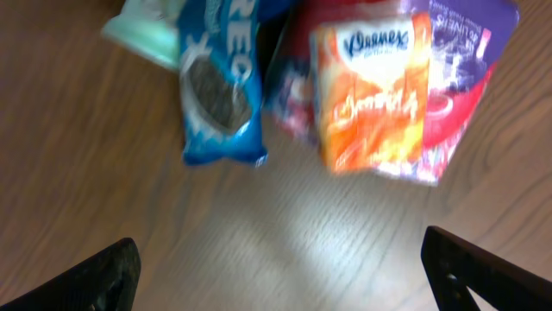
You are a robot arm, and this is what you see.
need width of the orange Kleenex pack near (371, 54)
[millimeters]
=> 53 mm.
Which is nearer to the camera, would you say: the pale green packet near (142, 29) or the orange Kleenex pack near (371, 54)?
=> The orange Kleenex pack.
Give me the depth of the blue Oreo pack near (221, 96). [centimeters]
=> 16.4 cm.
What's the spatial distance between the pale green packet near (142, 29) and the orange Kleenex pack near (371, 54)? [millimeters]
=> 132 mm.
